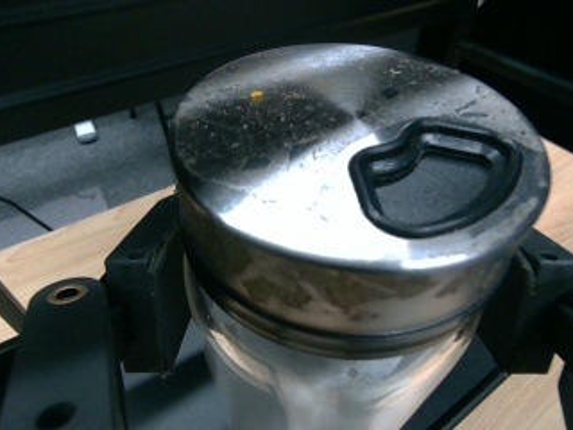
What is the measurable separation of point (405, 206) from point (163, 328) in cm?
5.4

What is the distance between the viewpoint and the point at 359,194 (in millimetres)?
62

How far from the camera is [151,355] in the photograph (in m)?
0.080

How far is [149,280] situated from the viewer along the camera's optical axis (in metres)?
0.075

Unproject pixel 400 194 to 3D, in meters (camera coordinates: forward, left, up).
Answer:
(0.063, -0.019, 0.003)

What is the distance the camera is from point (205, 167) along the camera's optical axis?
0.066 meters

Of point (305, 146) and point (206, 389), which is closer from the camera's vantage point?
point (305, 146)

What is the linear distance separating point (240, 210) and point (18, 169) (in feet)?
5.743

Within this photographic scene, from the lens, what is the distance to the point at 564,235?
353 mm

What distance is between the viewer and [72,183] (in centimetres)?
142.1

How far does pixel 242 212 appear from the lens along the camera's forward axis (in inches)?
2.35

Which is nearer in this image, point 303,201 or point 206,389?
point 303,201

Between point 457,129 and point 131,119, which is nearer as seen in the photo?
point 457,129

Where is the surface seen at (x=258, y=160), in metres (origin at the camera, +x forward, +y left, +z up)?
(0.067, 0.005, 0.009)

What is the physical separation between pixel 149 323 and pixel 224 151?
38mm

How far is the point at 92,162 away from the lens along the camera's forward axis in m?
1.517

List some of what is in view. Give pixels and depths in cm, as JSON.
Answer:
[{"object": "steel lid", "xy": [359, 180], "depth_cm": 6.3}]

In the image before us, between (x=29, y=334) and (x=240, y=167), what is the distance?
0.044 metres
